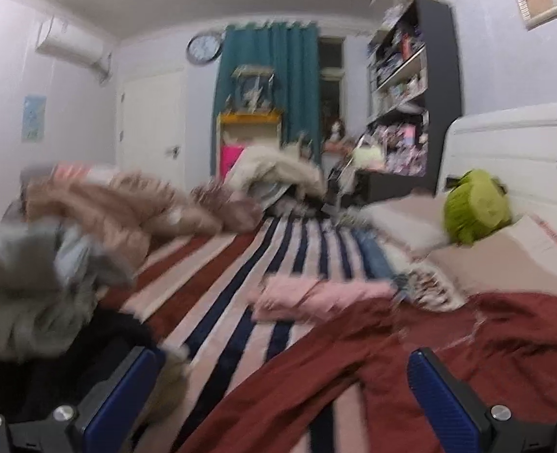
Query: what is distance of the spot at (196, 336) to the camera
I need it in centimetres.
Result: Maybe 46 cm.
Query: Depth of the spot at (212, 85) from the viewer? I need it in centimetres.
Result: The camera is 299 cm from the spot at (212, 85).
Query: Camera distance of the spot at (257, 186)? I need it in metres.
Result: It's about 1.95 m away.
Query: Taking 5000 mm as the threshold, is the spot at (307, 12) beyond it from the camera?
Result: No.
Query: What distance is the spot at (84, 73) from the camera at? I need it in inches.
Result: It's about 93 in away.
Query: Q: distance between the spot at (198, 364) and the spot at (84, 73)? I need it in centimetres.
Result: About 335 cm, straight-line.
